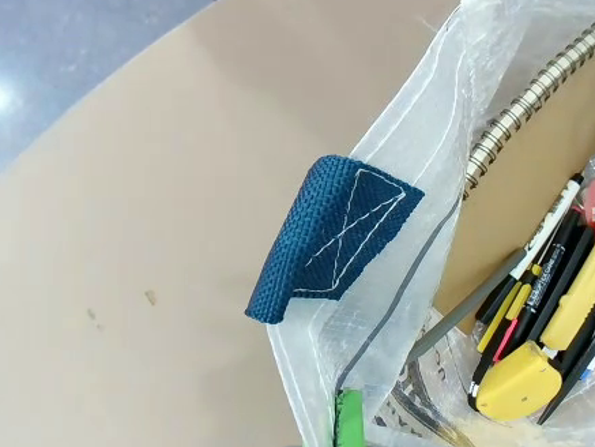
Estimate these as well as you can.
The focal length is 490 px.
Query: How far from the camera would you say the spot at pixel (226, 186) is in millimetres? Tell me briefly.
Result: Roughly 387 millimetres from the viewpoint.
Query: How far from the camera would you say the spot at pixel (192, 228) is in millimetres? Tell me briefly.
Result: Roughly 387 millimetres from the viewpoint.
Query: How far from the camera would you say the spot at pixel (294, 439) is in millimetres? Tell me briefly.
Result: Roughly 354 millimetres from the viewpoint.
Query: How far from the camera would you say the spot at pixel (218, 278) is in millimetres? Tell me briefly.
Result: Roughly 378 millimetres from the viewpoint.
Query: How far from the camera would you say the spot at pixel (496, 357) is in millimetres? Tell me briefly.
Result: Roughly 287 millimetres from the viewpoint.
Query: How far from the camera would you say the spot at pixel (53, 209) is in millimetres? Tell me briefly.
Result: Roughly 408 millimetres from the viewpoint.
